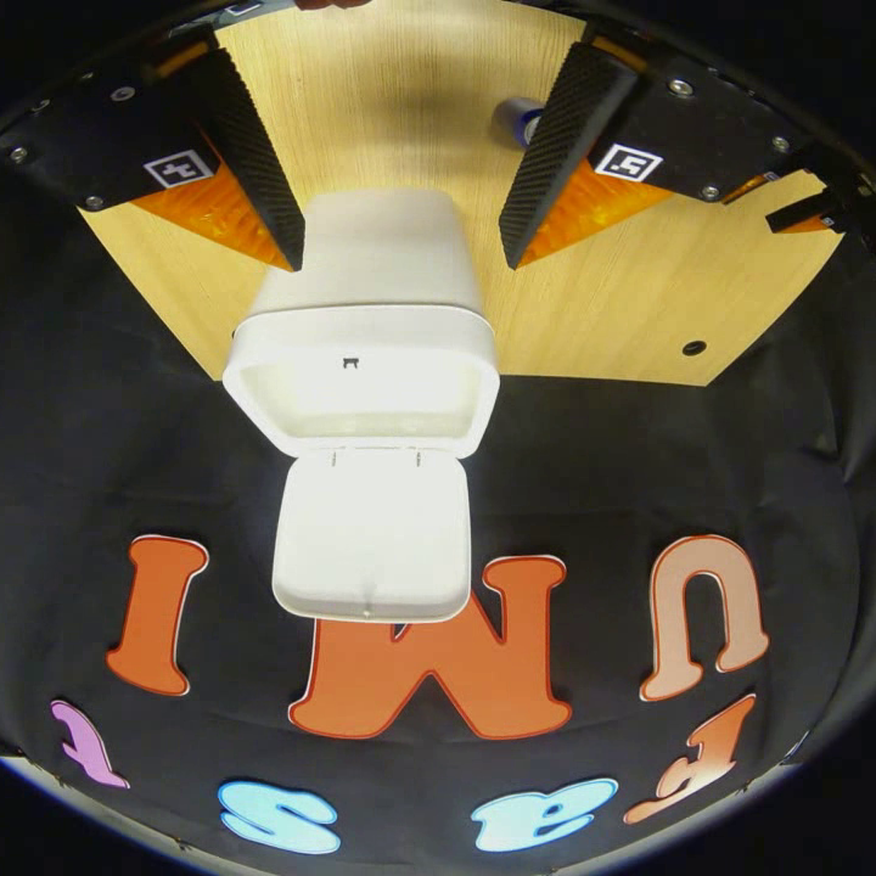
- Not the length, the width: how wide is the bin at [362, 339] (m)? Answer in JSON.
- {"value_m": 0.202}
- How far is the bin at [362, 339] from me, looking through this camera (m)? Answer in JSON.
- {"value_m": 0.235}
